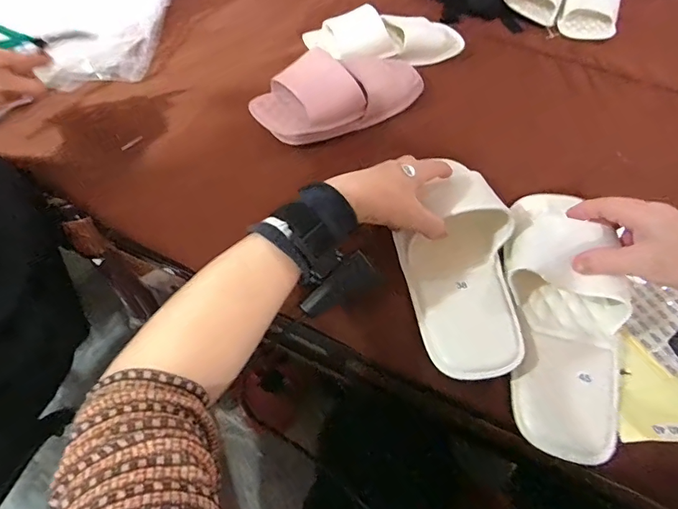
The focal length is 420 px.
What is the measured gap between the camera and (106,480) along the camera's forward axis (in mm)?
201

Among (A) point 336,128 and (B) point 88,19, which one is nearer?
(A) point 336,128

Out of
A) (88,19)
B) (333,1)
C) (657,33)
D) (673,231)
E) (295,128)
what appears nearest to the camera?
(673,231)

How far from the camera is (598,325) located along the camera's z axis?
0.397 metres

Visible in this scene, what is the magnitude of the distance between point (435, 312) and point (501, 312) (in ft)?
0.196

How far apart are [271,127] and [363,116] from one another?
0.388 feet

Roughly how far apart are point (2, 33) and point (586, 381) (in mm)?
689

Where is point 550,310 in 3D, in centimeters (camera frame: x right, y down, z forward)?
(20.3, 5.4, 40.8)

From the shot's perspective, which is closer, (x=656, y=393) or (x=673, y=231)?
(x=673, y=231)

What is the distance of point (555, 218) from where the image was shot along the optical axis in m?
0.453

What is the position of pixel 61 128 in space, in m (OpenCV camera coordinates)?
(-0.348, -0.158, 0.534)

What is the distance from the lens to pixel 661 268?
13.66 inches

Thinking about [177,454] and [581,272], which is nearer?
[177,454]

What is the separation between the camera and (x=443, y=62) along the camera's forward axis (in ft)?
2.223

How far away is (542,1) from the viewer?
0.748 m

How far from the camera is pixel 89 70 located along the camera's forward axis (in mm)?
589

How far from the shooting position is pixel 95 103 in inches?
22.18

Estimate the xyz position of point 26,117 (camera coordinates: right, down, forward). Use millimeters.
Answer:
(-400, -175, 543)

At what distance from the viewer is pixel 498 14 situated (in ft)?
2.481

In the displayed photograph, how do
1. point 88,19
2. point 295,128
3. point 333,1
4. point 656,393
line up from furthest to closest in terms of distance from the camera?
point 333,1 > point 88,19 > point 295,128 > point 656,393

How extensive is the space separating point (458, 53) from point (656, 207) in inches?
17.15

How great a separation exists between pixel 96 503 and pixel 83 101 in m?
0.542

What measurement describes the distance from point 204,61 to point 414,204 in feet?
1.518
